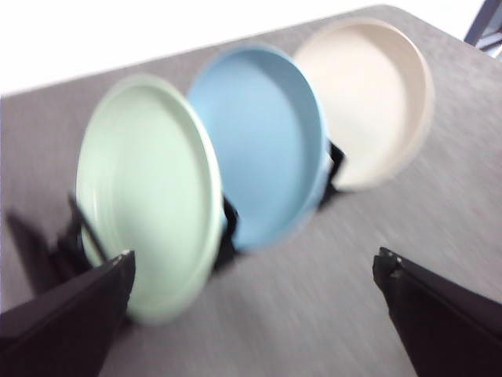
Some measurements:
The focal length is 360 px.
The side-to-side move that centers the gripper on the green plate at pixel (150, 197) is 11cm to the left.
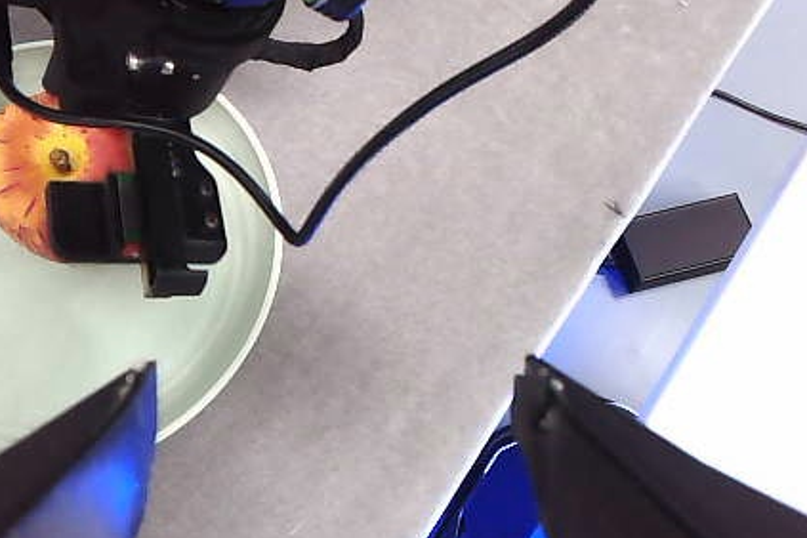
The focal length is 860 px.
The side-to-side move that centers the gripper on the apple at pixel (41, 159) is 12cm to the left.
